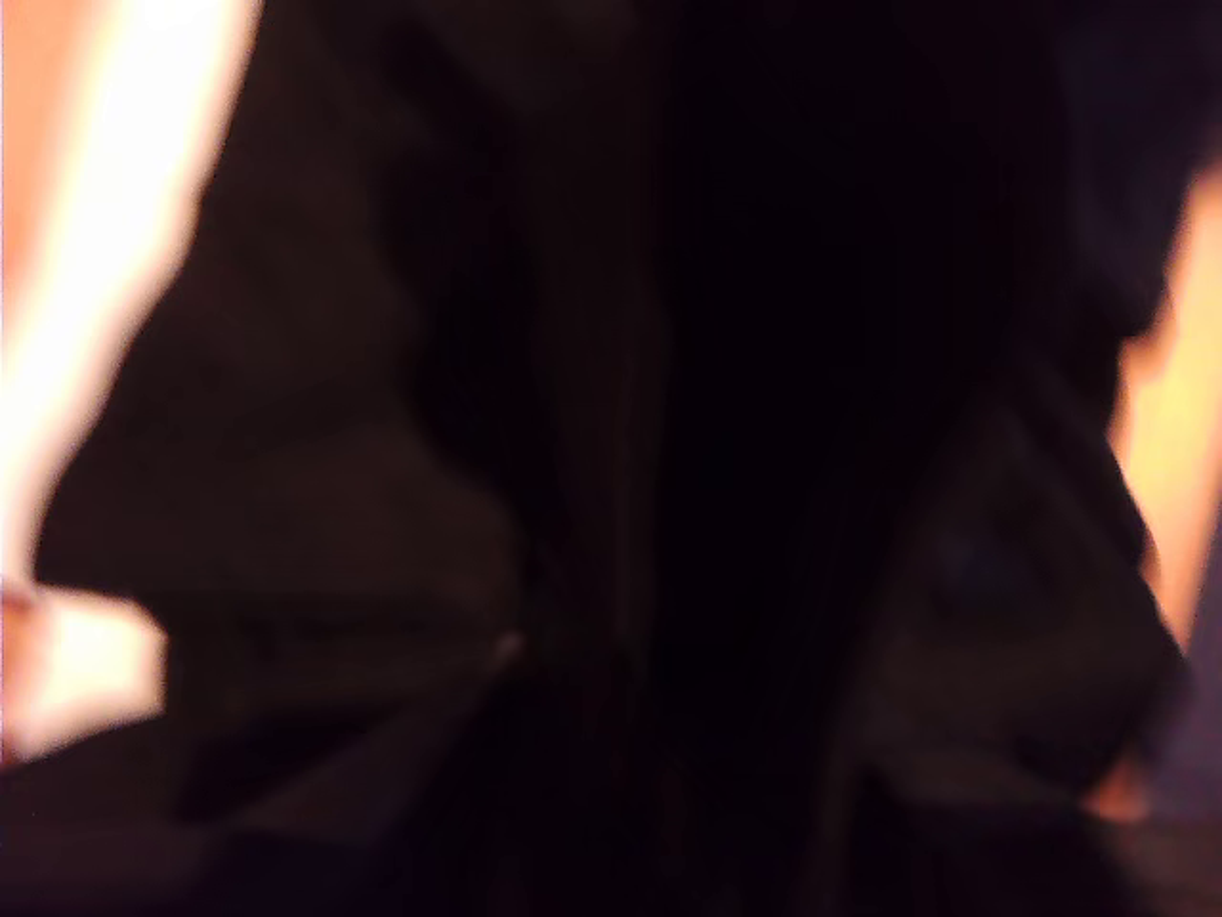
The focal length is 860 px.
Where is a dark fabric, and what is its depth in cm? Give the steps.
Location: (669, 342)
Opposite edges: (79, 454), (1112, 459)
Size in the image = sqrt((1112 - 79)**2 + (459 - 454)**2) = 1033 px
True size ~ 26.6 cm
Distance from the camera = focal length * true size / size in the image = 860 * 26.6 / 1033 = 22.1 cm
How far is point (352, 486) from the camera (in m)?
0.21
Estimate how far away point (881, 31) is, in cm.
23.6
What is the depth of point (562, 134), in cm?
22.4
